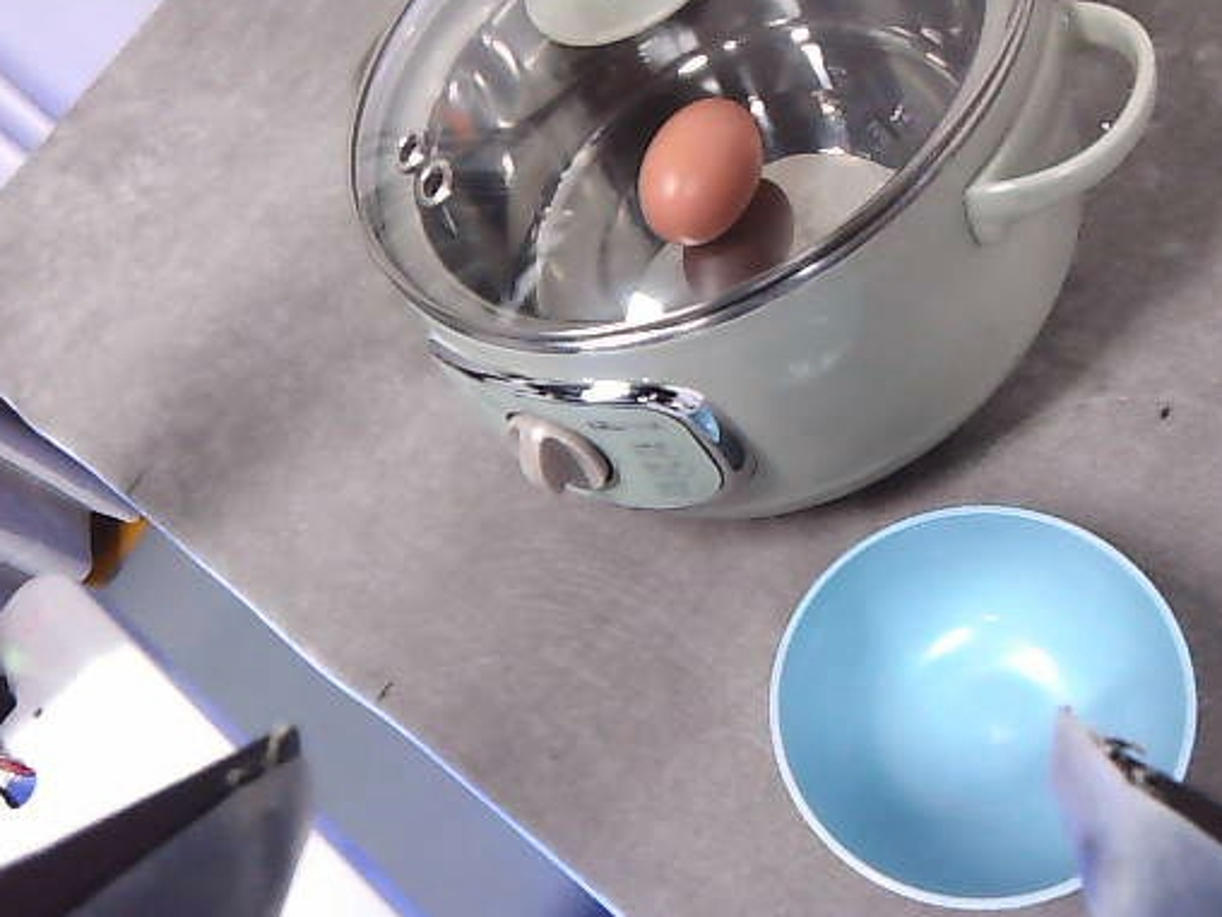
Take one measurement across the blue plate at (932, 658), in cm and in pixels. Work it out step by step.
Physical size ≈ 11.9 cm
Edge pixels: (837, 850), (1116, 552)
Size in the image = √((1116 - 837)² + (850 - 552)²) = 408 px
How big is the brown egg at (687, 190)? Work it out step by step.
Physical size ≈ 5.5 cm
Edge pixels: (658, 235), (742, 109)
Size in the image = √((742 - 658)² + (235 - 109)²) = 151 px
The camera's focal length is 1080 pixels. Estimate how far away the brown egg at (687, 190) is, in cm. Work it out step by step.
Depth = focal length × physical size / size in the image = 1080 × 5.5 / 151 = 39.3 cm
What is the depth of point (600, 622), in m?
0.439
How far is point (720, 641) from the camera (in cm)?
41.6
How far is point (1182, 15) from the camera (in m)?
0.453
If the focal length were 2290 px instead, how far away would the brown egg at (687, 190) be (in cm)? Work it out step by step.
Depth = focal length × physical size / size in the image = 2290 × 5.5 / 151 = 83.4 cm
